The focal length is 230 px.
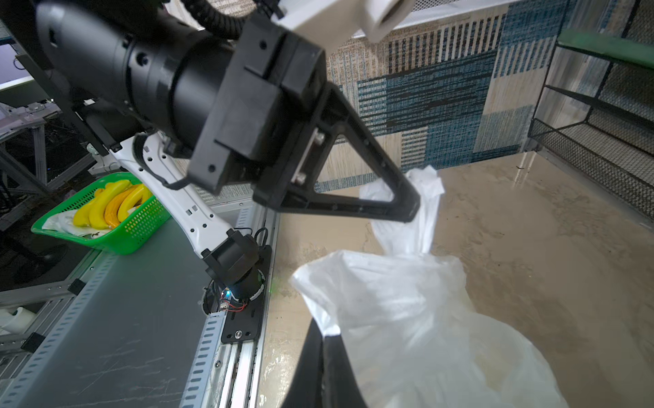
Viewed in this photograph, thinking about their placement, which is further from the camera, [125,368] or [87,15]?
[125,368]

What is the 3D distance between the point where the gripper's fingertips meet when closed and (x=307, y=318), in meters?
0.363

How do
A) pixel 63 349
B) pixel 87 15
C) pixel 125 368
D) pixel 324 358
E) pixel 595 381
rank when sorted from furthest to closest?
1. pixel 63 349
2. pixel 125 368
3. pixel 595 381
4. pixel 87 15
5. pixel 324 358

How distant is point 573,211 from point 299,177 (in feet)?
2.078

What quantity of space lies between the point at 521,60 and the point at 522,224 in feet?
1.188

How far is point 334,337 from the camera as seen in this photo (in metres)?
0.080

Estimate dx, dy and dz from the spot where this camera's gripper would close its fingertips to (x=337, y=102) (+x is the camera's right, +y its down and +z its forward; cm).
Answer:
(0.6, -9.6, 1.8)

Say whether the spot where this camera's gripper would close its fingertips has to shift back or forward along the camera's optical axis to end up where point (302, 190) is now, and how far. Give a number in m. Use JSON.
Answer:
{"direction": "forward", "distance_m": 0.023}

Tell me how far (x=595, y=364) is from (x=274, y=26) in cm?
51.3

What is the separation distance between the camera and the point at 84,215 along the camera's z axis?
631mm

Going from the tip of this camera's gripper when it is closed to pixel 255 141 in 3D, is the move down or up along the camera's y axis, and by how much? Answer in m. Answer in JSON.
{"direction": "up", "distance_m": 0.072}

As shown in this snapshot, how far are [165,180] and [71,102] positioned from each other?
122 mm

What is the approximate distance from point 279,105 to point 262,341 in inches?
16.84

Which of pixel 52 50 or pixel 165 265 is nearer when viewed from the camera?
pixel 52 50

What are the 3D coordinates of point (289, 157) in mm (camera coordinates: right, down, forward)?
(-17, -21, 114)

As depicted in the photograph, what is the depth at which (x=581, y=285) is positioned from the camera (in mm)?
375

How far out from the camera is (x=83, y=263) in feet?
2.131

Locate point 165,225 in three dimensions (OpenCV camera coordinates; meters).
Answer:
(-0.482, 0.067, 0.701)

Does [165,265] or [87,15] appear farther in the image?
[165,265]

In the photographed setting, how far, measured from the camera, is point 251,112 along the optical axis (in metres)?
0.086

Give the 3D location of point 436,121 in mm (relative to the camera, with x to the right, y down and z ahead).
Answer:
(305, -203, 619)

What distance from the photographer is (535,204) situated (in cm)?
50.0

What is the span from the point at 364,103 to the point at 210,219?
0.439 meters

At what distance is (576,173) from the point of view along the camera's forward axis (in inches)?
20.83

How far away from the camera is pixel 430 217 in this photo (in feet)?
0.451

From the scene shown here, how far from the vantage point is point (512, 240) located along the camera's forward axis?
1.486 feet

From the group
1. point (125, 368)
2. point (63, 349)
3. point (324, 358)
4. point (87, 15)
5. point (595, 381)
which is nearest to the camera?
point (324, 358)
